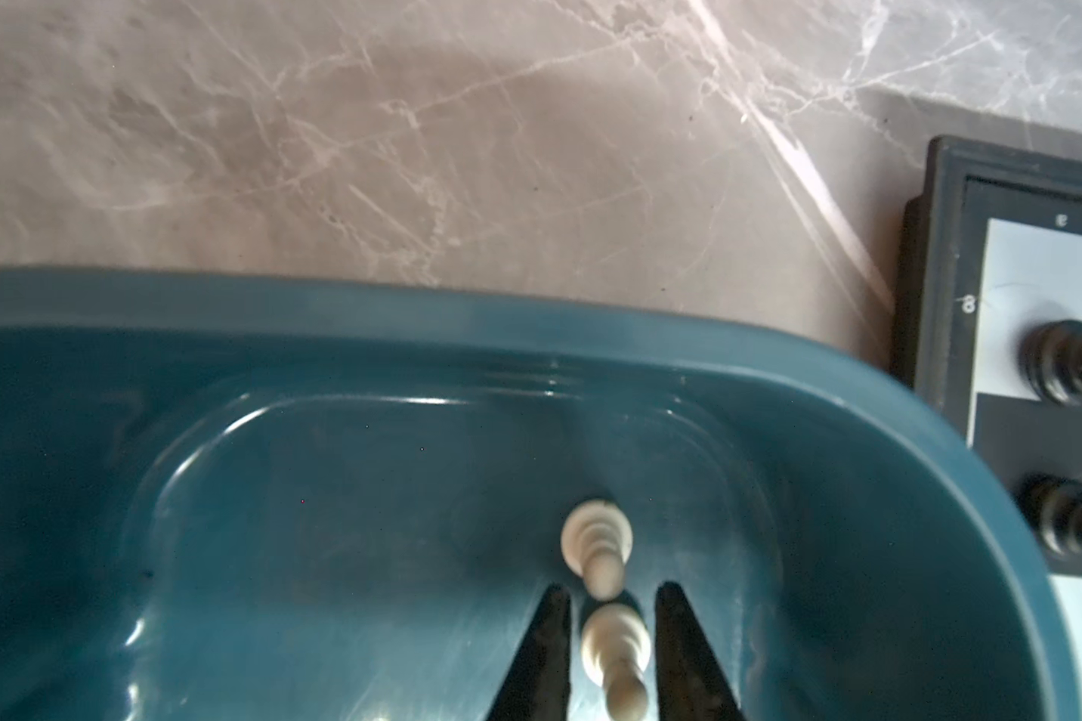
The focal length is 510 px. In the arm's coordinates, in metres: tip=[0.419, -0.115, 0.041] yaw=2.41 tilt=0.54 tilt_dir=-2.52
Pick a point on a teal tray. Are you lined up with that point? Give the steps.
Teal tray: pixel (457, 318)
Going straight down, the gripper lands at: (604, 594)
Error right in the image ≈ -0.022 m
Error up in the image ≈ 0.049 m
Image right, in the arm's axes = (cos(yaw), sin(yaw)) = (cos(2.41), sin(2.41)) = (-0.744, 0.668)
Image up, in the arm's axes = (-sin(yaw), cos(yaw)) = (-0.668, -0.744)
Move = error right × image right + error up × image up = -0.022 × (-0.744, 0.668) + 0.049 × (-0.668, -0.744) = (-0.016, -0.051) m
Target = tip + move = (0.419, -0.115) + (-0.016, -0.051) = (0.403, -0.166) m
Length of the move = √((-0.016)² + (-0.051)²) = 0.053 m
Lined up (within 0.02 m)? 0.053 ≥ 0.02, so no
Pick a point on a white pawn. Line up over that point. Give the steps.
White pawn: pixel (616, 656)
Going straight down, the gripper lands at: (604, 594)
Error right in the image ≈ 0.003 m
Error up in the image ≈ -0.014 m
Image right, in the arm's axes = (cos(yaw), sin(yaw)) = (cos(2.41), sin(2.41)) = (-0.744, 0.668)
Image up, in the arm's axes = (-sin(yaw), cos(yaw)) = (-0.668, -0.744)
Move = error right × image right + error up × image up = 0.003 × (-0.744, 0.668) + (-0.014) × (-0.668, -0.744) = (0.007, 0.012) m
Target = tip + move = (0.419, -0.115) + (0.007, 0.012) = (0.426, -0.103) m
Length of the move = √(0.007² + 0.012²) = 0.014 m
Lined up already (within 0.02 m)? 0.014 < 0.02, so yes
